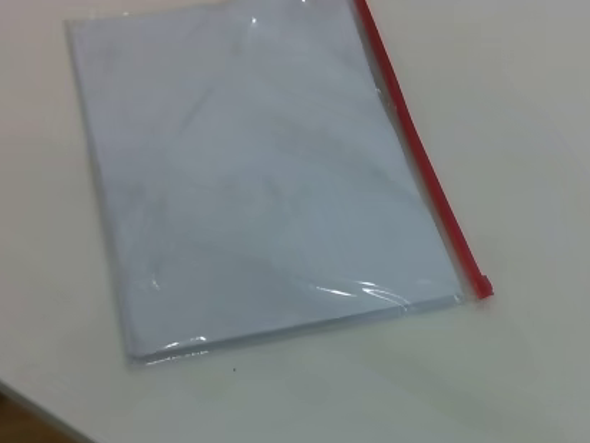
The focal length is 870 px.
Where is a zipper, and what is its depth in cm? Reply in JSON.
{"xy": [424, 167], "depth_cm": 63.1}
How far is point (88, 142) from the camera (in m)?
0.615
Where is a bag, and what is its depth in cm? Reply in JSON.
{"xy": [261, 168], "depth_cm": 61.6}
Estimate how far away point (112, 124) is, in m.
0.624
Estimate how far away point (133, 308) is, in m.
0.546
